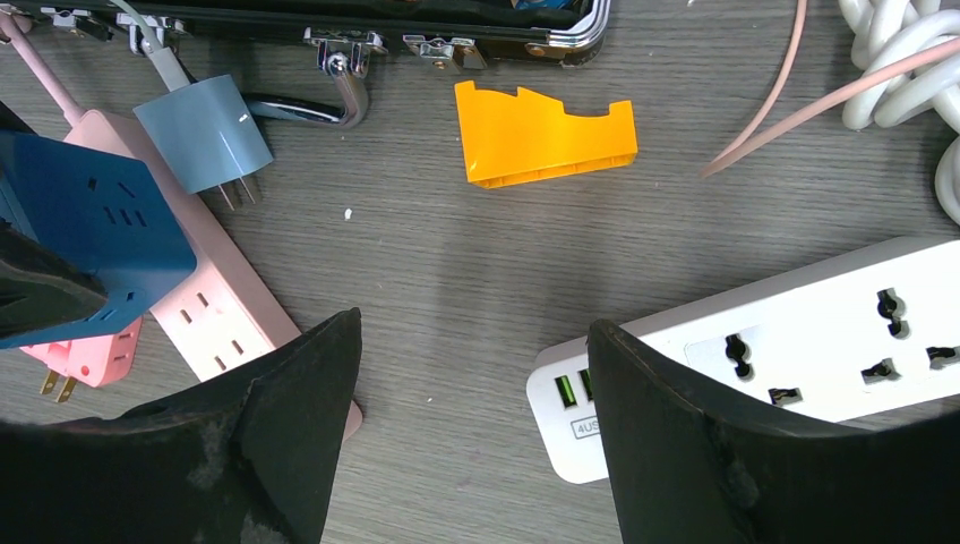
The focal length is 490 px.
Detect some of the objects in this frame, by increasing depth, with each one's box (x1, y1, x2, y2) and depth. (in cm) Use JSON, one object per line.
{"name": "white power strip", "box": [526, 238, 960, 484], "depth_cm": 16.2}
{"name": "blue power adapter", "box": [0, 130, 197, 348], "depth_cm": 18.1}
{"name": "yellow plastic part", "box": [455, 80, 638, 188], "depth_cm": 18.5}
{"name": "blue power adapter", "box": [134, 75, 273, 194], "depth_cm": 21.3}
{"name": "pink power strip", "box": [65, 110, 300, 381], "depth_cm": 22.5}
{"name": "pink cable", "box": [0, 12, 85, 127], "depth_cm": 24.8}
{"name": "pink power plug", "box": [22, 318, 143, 402], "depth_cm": 26.0}

